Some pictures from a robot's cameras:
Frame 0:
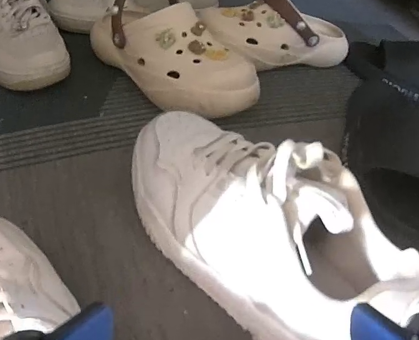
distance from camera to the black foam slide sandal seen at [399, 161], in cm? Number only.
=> 39.3
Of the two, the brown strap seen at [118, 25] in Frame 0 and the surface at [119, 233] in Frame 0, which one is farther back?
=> brown strap seen at [118, 25] in Frame 0
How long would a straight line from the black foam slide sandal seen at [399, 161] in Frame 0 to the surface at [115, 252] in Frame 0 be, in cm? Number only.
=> 29.0
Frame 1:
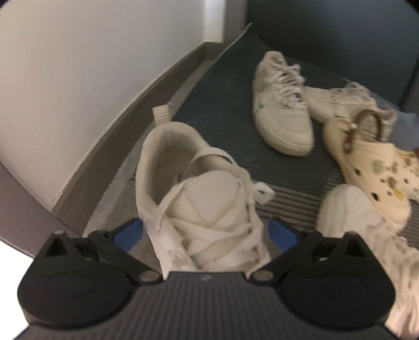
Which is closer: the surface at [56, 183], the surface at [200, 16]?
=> surface at [56, 183]
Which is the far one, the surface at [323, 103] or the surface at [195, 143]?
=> surface at [323, 103]
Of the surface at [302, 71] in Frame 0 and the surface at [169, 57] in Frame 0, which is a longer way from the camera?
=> surface at [302, 71] in Frame 0
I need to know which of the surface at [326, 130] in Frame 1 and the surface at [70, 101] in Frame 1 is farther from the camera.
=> surface at [326, 130] in Frame 1
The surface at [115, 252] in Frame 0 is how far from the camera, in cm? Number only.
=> 33.7
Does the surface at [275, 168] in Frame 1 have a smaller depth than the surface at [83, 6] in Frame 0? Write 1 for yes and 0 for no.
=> 1
